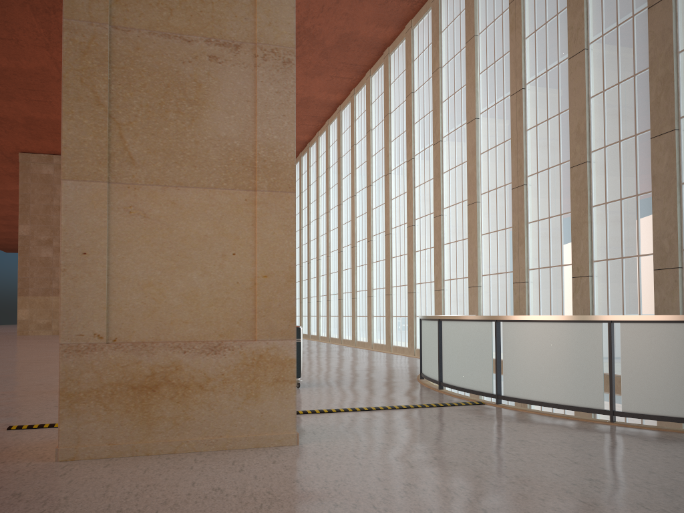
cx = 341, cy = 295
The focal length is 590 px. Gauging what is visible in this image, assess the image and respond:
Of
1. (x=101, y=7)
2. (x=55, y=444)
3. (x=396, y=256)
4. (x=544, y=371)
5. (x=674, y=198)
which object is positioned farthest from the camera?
(x=396, y=256)

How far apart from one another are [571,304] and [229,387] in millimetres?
14165

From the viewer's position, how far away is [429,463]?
7.12 m

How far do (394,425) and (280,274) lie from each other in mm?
3234

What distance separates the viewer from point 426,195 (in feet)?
97.0

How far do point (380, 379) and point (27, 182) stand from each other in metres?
52.0

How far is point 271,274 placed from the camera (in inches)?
322

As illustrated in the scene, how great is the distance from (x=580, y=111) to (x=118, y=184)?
15.5 m

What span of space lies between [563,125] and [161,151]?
15.5 metres

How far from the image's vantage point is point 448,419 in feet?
33.1

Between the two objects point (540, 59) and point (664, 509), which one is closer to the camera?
point (664, 509)

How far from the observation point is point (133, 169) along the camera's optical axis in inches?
305

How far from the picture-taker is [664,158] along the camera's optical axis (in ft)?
50.0

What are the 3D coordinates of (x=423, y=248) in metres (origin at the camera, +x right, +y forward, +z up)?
(4.10, 29.89, 2.35)

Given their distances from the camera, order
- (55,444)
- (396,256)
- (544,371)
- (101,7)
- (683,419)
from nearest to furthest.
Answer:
(101,7), (55,444), (683,419), (544,371), (396,256)

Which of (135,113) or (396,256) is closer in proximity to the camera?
(135,113)

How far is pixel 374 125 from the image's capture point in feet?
121

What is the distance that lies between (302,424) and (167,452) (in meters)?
2.60

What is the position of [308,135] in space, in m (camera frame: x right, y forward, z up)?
(-2.87, 51.28, 13.82)

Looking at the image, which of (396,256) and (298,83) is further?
(298,83)

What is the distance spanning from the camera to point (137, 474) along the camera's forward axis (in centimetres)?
671

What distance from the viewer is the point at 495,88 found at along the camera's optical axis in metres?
23.3

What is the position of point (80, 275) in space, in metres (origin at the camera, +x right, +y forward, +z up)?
(-3.31, 7.48, 0.25)
